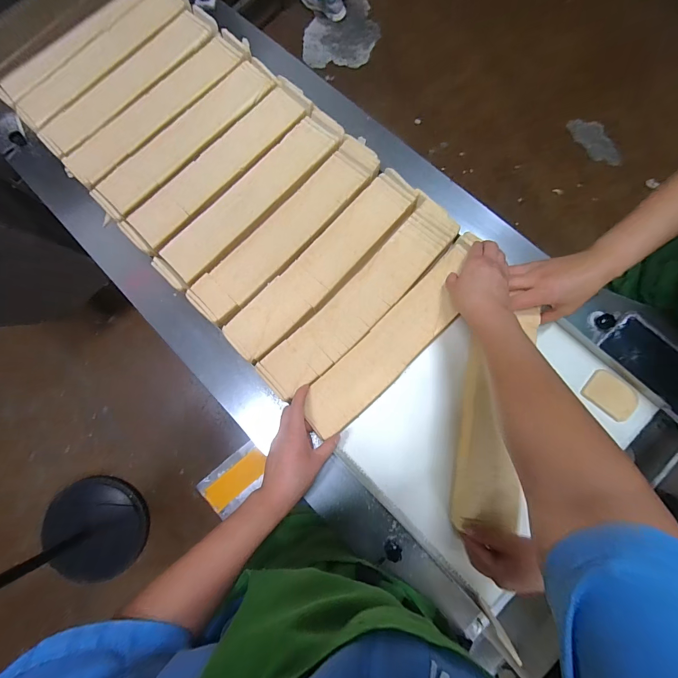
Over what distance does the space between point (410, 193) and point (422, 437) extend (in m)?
0.395

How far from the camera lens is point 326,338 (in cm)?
50.4

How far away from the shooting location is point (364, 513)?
498 millimetres

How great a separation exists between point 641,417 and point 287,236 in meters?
0.626

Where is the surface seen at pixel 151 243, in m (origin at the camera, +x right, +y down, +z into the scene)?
(-0.310, -0.157, 0.554)

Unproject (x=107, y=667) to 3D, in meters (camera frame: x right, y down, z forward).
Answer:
(-0.178, 0.252, 0.257)

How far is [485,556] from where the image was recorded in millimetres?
429

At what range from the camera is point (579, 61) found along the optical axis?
158.4 centimetres

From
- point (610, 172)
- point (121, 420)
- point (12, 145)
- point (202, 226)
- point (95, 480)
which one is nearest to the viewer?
point (202, 226)

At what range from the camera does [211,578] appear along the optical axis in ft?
1.117

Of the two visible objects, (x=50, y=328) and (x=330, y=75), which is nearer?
(x=50, y=328)

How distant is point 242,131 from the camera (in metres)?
0.595

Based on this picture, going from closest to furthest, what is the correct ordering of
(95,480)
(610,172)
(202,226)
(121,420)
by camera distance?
(202,226) → (95,480) → (121,420) → (610,172)

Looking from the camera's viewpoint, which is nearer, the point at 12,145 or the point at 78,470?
the point at 12,145

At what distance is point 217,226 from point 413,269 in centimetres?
32.6

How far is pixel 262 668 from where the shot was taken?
7.87 inches

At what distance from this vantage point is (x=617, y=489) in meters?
0.244

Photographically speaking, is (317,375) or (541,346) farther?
(541,346)

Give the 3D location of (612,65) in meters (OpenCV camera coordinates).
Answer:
(1.276, -1.276, 1.561)

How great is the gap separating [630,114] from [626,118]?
0.019m

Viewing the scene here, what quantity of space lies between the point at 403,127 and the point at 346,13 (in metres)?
0.581

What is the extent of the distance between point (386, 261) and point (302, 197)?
0.179 m

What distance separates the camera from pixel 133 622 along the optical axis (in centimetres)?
29.6
